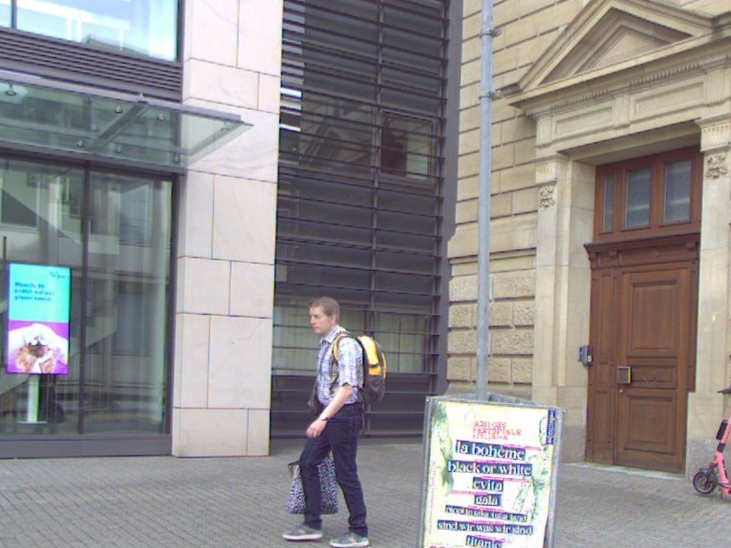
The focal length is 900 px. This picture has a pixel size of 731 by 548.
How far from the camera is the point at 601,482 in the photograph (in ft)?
32.6

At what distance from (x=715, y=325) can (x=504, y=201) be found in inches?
154

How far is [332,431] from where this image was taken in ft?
20.6

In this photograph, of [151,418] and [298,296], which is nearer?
[151,418]

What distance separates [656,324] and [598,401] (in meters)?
1.33

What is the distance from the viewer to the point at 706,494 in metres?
9.36

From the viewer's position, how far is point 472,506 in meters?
4.42

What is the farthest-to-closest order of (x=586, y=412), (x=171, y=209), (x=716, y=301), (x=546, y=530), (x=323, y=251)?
(x=323, y=251)
(x=586, y=412)
(x=171, y=209)
(x=716, y=301)
(x=546, y=530)

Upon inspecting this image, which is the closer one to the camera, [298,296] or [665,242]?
[665,242]

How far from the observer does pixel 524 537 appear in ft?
23.1

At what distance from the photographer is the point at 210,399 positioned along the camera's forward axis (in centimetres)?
1107

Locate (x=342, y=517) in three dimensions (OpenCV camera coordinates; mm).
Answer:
(-180, 1776, 6714)

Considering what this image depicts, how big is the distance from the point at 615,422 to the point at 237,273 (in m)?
5.33

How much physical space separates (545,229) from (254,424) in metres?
4.64

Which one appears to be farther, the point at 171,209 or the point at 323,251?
the point at 323,251

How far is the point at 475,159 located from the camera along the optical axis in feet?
15.7

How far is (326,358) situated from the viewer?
6.60 m

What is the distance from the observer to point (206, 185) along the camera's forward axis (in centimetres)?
1121

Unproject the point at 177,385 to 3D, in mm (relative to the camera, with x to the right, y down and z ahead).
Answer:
(-2289, 1312, 10850)

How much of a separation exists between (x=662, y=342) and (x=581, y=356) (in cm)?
126

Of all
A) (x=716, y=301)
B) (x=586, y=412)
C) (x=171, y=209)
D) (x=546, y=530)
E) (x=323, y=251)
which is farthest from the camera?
(x=323, y=251)

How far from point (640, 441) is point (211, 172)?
6368 mm

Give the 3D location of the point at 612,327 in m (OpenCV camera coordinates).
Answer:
(3.29, 0.70, 12.16)
